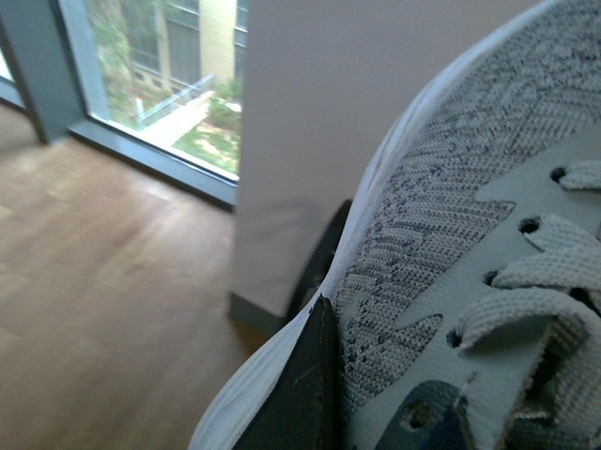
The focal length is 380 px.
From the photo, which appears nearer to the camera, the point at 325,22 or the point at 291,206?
the point at 325,22

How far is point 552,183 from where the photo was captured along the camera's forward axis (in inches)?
2.71

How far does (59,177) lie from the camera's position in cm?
124.2

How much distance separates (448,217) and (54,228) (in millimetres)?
1266

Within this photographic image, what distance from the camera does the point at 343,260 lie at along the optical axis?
0.101m

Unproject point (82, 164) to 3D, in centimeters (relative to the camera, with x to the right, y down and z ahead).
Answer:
(-76.7, -22.8, 130.5)

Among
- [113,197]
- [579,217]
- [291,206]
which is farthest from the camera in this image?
[113,197]

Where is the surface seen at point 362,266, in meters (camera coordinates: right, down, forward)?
(0.015, 0.009, 0.092)

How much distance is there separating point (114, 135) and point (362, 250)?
1505 millimetres

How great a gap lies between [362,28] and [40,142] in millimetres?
1405

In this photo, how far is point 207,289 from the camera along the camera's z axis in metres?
1.032

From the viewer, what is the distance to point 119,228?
3.724 feet

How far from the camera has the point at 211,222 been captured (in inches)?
47.77

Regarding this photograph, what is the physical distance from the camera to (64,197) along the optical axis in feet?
3.882

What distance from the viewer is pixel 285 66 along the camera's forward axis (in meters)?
0.451

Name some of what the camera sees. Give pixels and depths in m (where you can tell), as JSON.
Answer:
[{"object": "wooden floor", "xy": [102, 271], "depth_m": 1.018}, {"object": "window", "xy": [168, 74]}, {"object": "grey knit sneaker", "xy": [450, 233], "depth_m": 0.078}, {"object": "pale wall", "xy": [310, 140]}]

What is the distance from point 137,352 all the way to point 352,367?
936mm

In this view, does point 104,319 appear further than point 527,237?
Yes
